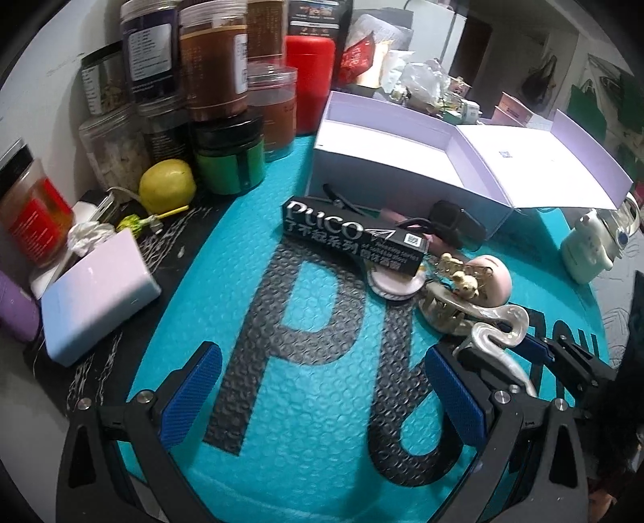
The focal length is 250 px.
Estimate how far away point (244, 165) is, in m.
0.209
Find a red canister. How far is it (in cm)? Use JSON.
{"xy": [310, 81], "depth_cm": 25.3}
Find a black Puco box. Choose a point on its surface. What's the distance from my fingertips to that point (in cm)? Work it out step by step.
Where the fingertips would meet: pixel (319, 336), depth ≈ 13.1 cm
Black Puco box: pixel (354, 237), depth ≈ 18.1 cm
Forward = object depth - fingertip depth = 18.1 - 13.1 = 5.0 cm
Right of the fingertips ≈ 2.6 cm
Down from the fingertips ≈ -6.0 cm
Distance = √(forward² + right² + down²) = √(5.0² + 2.6² + (-6.0)²) = 8.2 cm
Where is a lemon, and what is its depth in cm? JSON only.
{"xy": [167, 185], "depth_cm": 17.9}
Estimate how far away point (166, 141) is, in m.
0.183
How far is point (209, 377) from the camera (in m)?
0.096
